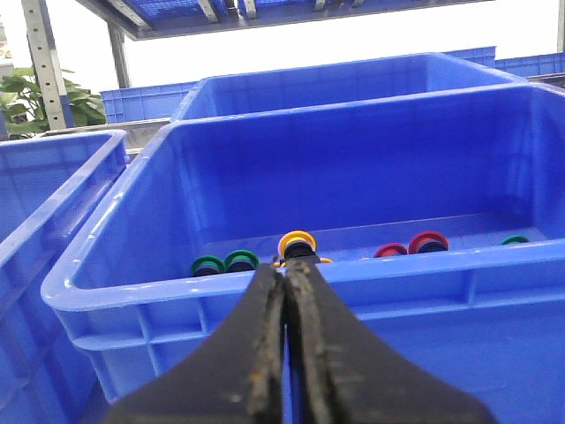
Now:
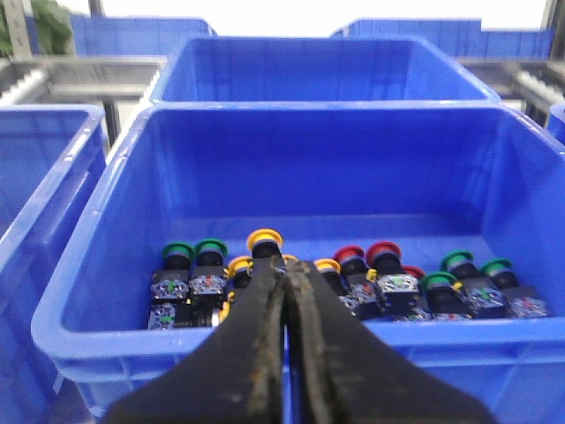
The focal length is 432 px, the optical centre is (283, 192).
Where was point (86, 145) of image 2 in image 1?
[110, 159]
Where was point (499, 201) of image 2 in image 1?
[547, 183]
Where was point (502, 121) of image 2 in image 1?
[534, 99]
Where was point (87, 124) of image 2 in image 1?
[110, 141]
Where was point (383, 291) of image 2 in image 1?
hidden
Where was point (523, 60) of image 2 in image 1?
[545, 76]
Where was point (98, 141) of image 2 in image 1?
[121, 161]
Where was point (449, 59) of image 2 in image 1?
[467, 62]
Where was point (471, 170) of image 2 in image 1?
[510, 158]
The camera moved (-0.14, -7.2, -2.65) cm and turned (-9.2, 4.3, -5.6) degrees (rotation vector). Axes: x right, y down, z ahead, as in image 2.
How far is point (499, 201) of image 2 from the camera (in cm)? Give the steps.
Same point in image 1: (547, 183)
Lens distortion: small
With the camera's turn undone = (547, 183) rotated by (9.2, -4.3, 5.6) degrees = (510, 138)
Disparity in y = 138 - 201 = -63 px
Pixels from centre = 138 - 192 = -54 px
Depth = (focal length × move down - pixels from centre × move ahead) / disparity = (432 × (-7.2) - (-54) × (-2.65)) / (-63) = (-3110.4 - 143.1) / (-63) = -3253.5 / (-63) = 51.6 cm
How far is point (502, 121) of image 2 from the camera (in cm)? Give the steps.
Same point in image 1: (534, 99)
Lens distortion: small
With the camera's turn undone = (534, 99) rotated by (9.2, -4.3, 5.6) degrees = (513, 53)
Disparity in y = 53 - 121 = -68 px
Pixels from centre = 53 - 192 = -139 px
Depth = (focal length × move down - pixels from centre × move ahead) / disparity = (432 × (-7.2) - (-139) × (-2.65)) / (-68) = (-3110.4 - 368.35) / (-68) = -3478.75 / (-68) = 51.2 cm
